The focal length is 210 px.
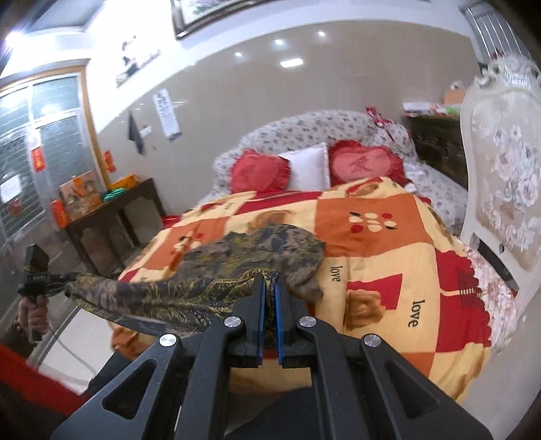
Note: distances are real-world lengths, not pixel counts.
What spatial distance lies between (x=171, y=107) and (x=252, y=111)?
32.96 inches

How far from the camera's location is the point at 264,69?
4.165 feet

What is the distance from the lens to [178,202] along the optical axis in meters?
2.042

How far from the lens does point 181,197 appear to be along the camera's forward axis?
6.557ft

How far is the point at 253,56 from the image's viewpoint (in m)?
1.231

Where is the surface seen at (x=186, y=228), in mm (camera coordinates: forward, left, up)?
(805, 343, -9)

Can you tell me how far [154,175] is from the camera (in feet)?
6.442

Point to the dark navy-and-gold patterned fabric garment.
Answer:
(216,271)

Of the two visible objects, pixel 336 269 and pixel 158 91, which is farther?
pixel 158 91

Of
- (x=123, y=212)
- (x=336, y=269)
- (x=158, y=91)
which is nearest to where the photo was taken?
(x=336, y=269)

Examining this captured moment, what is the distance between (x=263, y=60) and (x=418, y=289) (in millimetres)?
1707

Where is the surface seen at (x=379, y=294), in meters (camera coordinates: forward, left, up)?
(0.366, -0.223, -0.138)

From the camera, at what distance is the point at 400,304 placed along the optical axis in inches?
12.53

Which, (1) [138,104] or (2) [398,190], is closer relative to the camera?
(2) [398,190]

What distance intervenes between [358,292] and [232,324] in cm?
39.3

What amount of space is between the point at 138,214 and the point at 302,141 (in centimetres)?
216.9

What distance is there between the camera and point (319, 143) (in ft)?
3.783

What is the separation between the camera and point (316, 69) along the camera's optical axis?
1182mm
